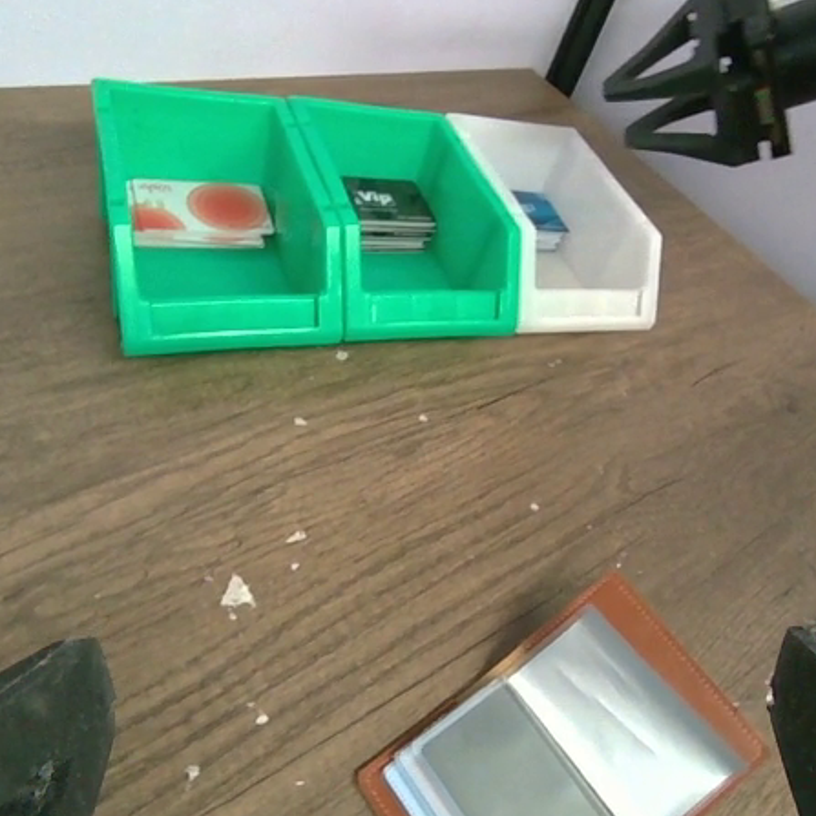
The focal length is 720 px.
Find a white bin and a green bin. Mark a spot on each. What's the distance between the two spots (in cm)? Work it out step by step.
White bin: pixel (513, 156), depth ≈ 57.7 cm
Green bin: pixel (294, 307), depth ≈ 40.5 cm
Gap across the image ≈ 20.6 cm
Depth gap = 57.7 - 40.5 = 17.2 cm
Total distance = √(gap across the image² + depth gap²) = √(20.6² + 17.2²) = 26.8 cm
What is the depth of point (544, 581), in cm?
38.9
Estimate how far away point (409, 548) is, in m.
0.38
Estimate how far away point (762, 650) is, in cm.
40.4
